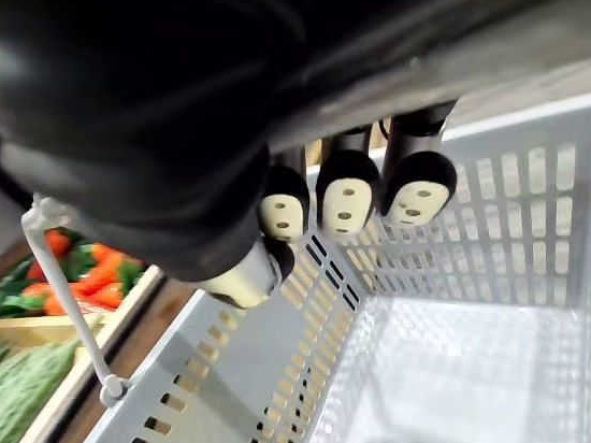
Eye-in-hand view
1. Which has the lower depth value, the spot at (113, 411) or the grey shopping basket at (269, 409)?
the spot at (113, 411)
